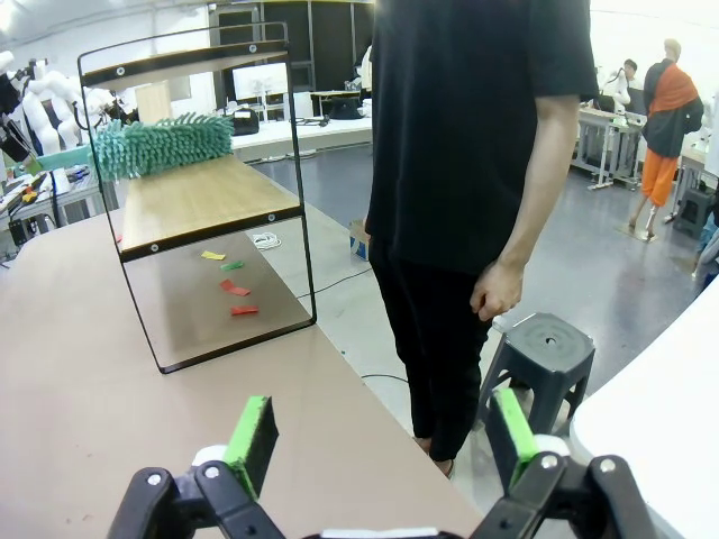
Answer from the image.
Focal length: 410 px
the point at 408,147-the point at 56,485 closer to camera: the point at 56,485
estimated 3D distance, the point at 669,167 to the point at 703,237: 0.64 m
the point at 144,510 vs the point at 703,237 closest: the point at 144,510
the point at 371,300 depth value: 2.15 m
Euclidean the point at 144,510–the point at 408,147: 0.59 m
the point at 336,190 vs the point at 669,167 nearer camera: the point at 669,167
